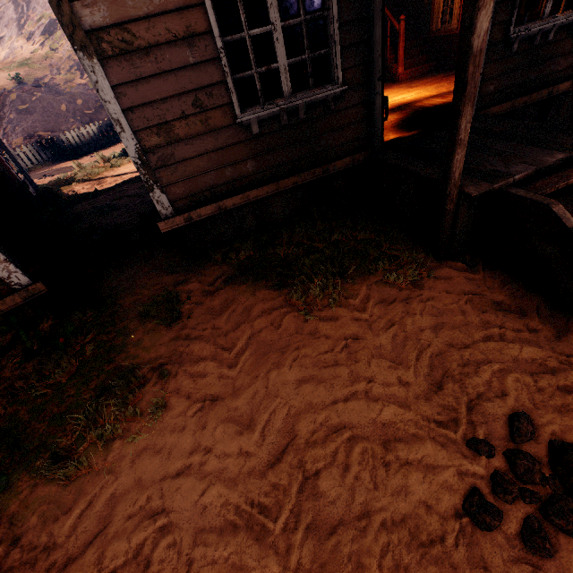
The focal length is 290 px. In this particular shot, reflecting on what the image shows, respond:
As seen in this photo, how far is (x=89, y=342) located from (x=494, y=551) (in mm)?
4117

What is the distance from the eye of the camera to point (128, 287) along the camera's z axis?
4.19 meters

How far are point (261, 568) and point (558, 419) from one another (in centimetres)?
230

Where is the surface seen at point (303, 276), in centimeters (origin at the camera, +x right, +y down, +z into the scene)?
(19, -12, 332)

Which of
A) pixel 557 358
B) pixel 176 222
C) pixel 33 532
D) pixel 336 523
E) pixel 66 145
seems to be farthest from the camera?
pixel 66 145

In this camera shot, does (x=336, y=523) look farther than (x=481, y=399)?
No

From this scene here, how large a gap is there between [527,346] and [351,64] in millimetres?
3701

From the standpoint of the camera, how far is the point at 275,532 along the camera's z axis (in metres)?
1.83

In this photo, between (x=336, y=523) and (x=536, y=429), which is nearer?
(x=336, y=523)

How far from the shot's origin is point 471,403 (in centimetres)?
225

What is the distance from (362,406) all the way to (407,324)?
96cm

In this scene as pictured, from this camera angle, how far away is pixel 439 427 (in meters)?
2.13

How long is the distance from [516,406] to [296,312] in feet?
6.58

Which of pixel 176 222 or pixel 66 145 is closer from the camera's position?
pixel 176 222

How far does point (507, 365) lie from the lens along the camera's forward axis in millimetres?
2445

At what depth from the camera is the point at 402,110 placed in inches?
221

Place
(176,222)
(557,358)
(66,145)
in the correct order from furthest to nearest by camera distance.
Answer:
(66,145) → (176,222) → (557,358)

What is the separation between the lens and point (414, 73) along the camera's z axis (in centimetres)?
783

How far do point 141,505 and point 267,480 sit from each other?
908 mm

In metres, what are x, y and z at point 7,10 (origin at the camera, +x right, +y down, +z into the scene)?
(-24.14, -23.91, 24.80)

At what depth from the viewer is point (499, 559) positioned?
5.38 feet

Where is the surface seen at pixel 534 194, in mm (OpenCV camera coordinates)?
(2346, -866, 2705)

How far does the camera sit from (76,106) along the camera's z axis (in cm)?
1688
